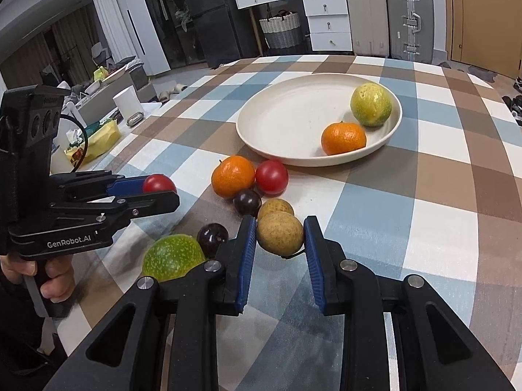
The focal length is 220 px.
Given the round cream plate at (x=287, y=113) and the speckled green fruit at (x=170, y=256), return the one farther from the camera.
That's the round cream plate.

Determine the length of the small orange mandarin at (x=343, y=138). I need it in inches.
1.6 inches end to end.

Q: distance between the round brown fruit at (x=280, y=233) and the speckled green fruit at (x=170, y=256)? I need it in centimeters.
Close to 7.8 centimeters.

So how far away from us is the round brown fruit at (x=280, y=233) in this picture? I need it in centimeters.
About 10.6 centimeters from the camera.

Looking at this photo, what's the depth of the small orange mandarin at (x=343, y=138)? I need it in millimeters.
Maybe 187 millimeters.

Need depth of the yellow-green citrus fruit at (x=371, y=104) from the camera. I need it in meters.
It's about 0.212 meters away.

